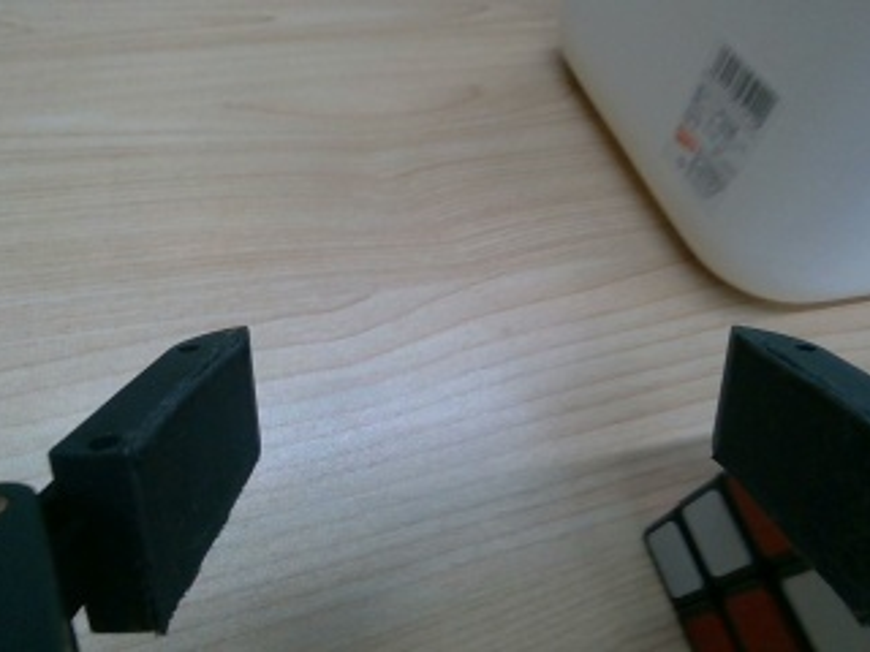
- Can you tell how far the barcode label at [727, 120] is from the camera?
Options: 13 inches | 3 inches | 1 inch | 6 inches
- 6 inches
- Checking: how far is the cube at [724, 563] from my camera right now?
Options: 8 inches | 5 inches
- 5 inches
